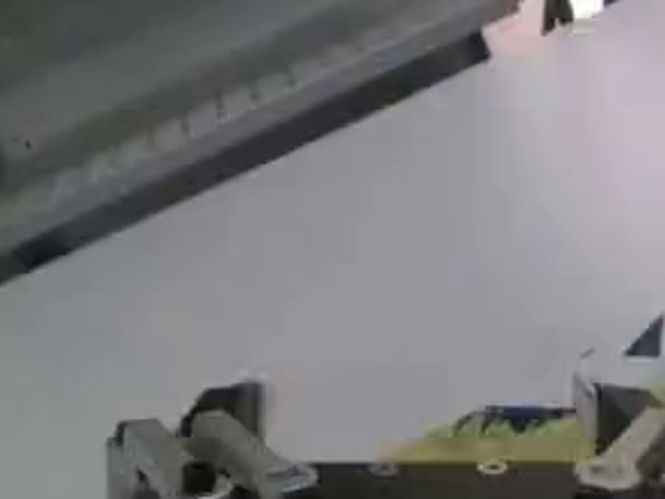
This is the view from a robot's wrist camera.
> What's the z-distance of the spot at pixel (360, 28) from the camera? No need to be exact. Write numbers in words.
One hundred twenty-two centimetres
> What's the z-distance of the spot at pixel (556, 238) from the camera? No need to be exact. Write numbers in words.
Forty centimetres
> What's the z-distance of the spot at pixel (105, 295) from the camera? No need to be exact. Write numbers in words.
Fifty-eight centimetres
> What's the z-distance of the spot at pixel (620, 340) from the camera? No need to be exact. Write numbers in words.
Thirty-two centimetres
